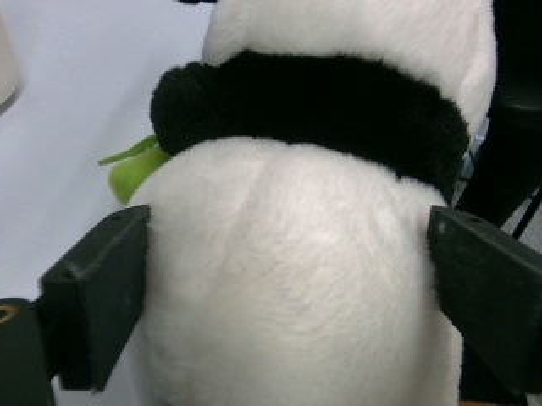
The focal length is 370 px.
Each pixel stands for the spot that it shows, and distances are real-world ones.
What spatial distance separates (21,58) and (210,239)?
0.28 meters

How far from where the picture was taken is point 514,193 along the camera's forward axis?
0.42 metres

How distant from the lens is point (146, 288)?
0.09 meters

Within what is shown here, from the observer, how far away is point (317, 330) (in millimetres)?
81

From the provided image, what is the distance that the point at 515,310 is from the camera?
6.8 cm

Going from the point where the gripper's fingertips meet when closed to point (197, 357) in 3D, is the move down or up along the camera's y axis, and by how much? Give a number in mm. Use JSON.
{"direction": "down", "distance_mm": 29}

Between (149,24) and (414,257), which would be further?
(149,24)

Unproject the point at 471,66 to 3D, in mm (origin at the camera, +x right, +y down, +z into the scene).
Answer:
(65, -44, 121)

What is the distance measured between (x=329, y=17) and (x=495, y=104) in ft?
0.86

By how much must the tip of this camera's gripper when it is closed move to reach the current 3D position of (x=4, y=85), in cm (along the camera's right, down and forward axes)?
(-17.8, -8.4, 11.6)

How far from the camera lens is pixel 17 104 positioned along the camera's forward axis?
244mm

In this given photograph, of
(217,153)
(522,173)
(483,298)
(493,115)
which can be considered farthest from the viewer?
(522,173)

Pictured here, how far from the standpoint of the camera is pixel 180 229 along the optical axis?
94 mm

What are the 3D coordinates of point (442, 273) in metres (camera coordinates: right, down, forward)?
(0.042, 0.017, 0.091)

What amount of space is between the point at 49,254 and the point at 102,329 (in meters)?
0.15

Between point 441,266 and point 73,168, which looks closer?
point 441,266

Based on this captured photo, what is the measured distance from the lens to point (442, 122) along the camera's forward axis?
0.336 ft

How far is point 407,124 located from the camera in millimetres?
103

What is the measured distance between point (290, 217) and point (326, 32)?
5.3 cm

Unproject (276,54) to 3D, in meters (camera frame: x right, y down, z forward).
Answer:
(0.002, -0.043, 0.106)

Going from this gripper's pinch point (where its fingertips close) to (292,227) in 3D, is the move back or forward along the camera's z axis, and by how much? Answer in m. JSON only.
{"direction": "back", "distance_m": 0.026}

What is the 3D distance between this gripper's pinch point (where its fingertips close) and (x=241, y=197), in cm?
2.6

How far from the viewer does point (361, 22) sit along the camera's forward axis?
0.338 ft

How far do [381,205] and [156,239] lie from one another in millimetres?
59

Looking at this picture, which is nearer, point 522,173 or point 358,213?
point 358,213

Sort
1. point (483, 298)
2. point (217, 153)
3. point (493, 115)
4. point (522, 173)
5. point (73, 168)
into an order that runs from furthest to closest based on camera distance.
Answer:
point (522, 173) → point (493, 115) → point (73, 168) → point (217, 153) → point (483, 298)
